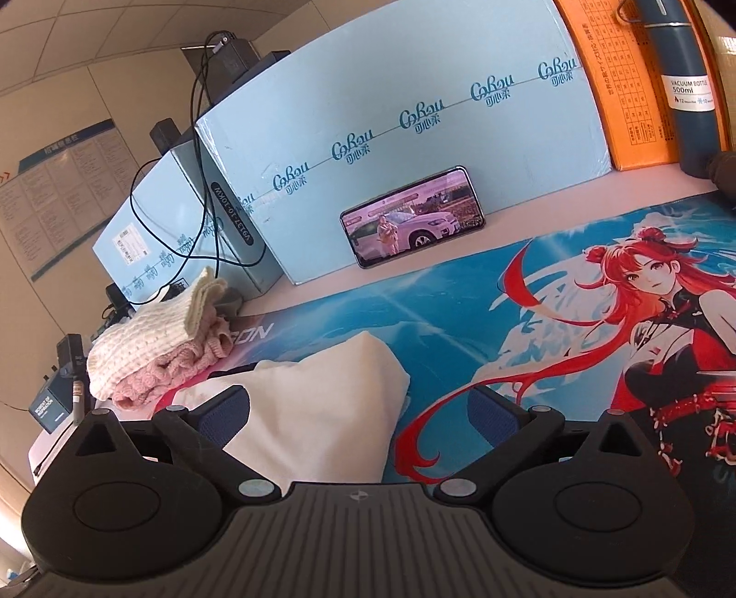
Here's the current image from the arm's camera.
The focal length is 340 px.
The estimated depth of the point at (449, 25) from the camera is 27 centimetres.
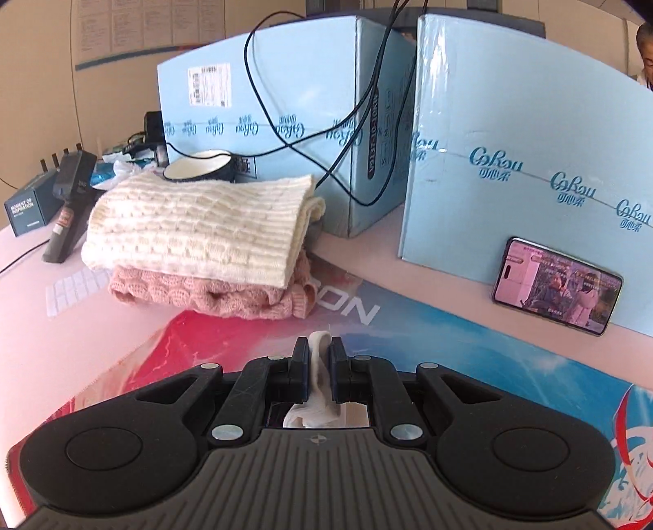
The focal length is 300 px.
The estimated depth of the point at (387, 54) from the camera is 28 centimetres.
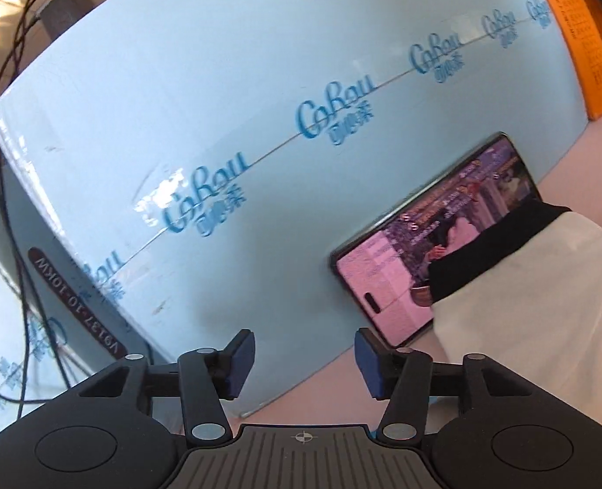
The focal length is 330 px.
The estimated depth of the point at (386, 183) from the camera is 21 centimetres.
